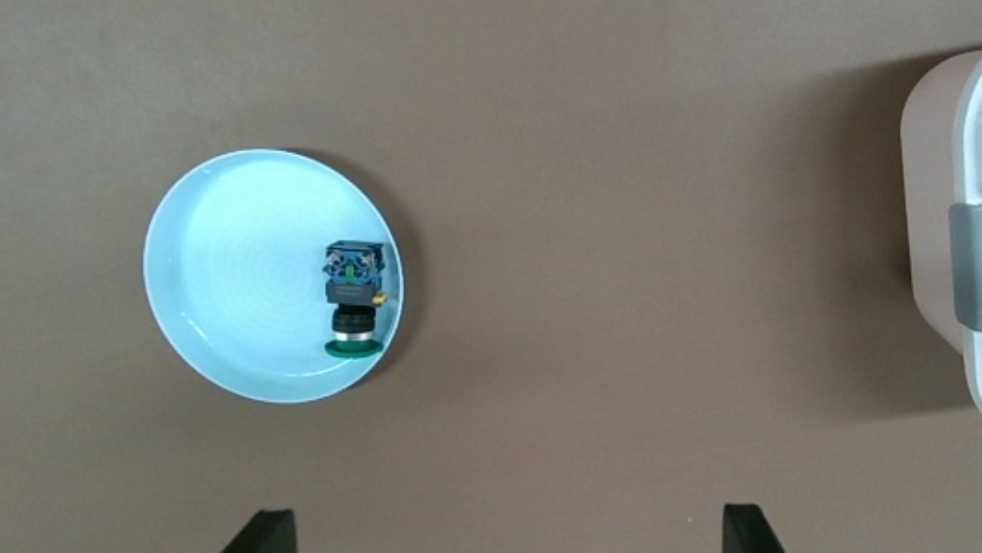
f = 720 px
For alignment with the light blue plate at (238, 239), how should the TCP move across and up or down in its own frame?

Left 223 mm / up 37 mm

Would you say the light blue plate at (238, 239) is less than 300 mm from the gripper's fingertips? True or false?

False

